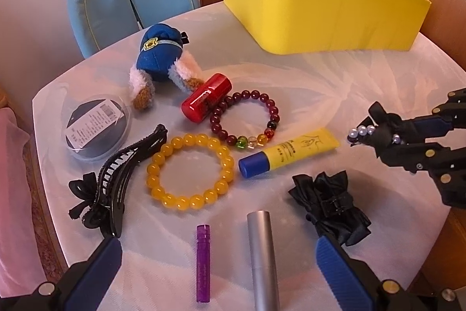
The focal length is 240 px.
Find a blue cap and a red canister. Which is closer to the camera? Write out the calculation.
Blue cap: at (252, 166), depth ≈ 19.4 cm
Red canister: at (206, 97), depth ≈ 22.3 cm
Compare the depths: 19.4 < 22.3
Closer: blue cap
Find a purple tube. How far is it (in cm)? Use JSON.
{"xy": [202, 229], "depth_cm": 17.8}
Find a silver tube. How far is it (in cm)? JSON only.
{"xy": [259, 220], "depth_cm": 17.1}
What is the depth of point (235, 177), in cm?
20.6
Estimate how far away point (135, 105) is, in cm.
23.9
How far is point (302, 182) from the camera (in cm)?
18.5
